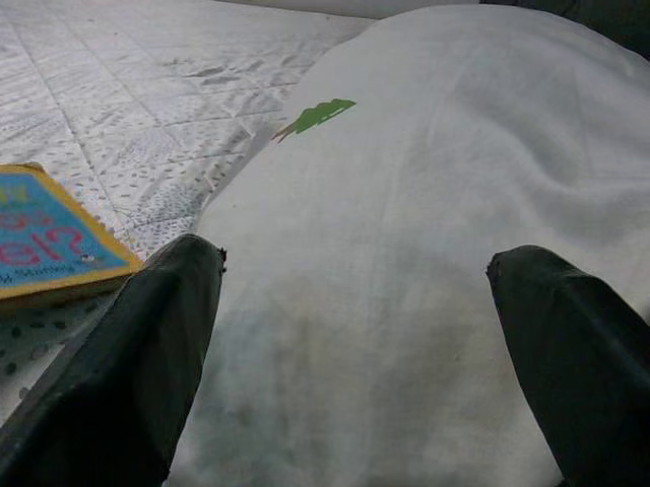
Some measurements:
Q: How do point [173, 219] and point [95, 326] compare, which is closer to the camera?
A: Point [95, 326]
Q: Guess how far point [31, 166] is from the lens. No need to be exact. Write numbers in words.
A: Seventeen inches
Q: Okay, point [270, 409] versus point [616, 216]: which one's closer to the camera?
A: Point [616, 216]
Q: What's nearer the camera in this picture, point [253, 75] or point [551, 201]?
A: Point [551, 201]
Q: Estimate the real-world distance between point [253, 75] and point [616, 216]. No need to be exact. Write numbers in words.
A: Twenty-eight inches
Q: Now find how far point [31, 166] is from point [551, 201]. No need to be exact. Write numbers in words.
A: Nineteen inches
